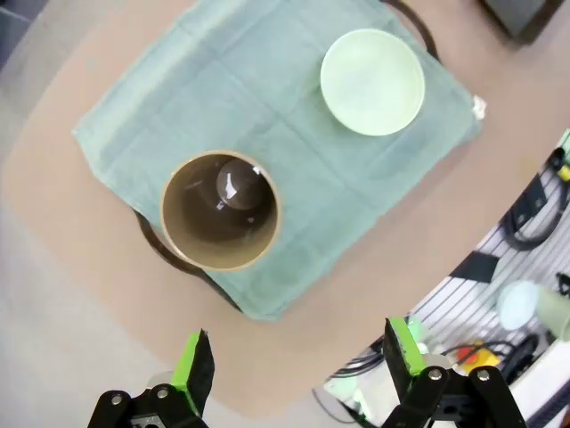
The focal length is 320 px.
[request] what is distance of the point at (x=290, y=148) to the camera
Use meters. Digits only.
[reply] 0.366
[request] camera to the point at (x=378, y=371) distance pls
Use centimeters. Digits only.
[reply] 55.7
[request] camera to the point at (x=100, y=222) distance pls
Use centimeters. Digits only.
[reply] 38.8
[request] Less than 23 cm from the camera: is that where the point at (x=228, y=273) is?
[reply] no
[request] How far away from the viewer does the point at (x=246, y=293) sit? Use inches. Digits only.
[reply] 15.6
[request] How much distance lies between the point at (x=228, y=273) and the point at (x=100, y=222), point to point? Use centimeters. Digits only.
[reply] 19.0
